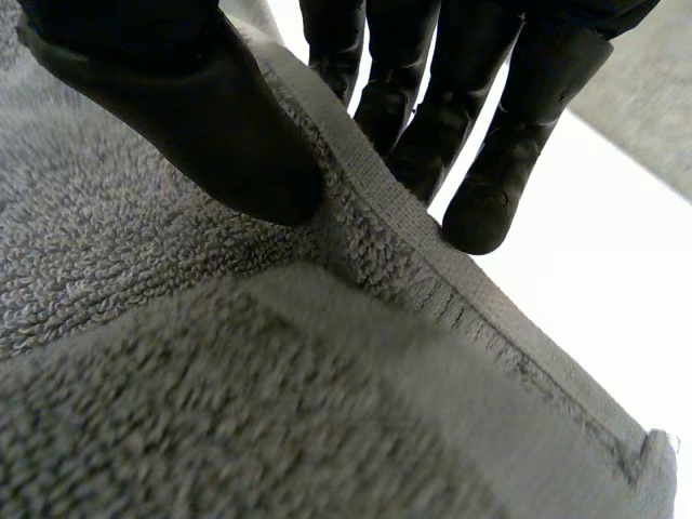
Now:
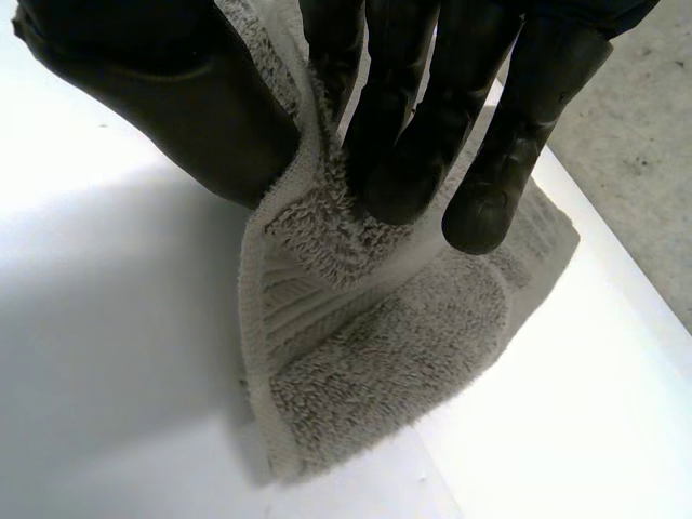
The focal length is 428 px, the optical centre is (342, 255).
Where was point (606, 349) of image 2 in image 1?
out of view
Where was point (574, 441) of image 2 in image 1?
out of view
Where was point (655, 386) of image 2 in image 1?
out of view
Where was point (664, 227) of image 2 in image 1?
out of view
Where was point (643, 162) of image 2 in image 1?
out of view
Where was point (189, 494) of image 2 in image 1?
out of view
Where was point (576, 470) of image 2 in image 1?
out of view
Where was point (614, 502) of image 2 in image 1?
out of view
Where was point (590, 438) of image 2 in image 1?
out of view
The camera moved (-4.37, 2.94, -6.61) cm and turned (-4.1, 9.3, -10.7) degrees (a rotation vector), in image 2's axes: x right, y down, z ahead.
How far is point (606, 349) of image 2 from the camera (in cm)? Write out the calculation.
In image 1: out of view, so can't triangulate
Depth ≈ 37.5 cm
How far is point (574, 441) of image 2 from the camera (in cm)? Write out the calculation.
In image 1: out of view, so can't triangulate
Depth ≈ 29.4 cm
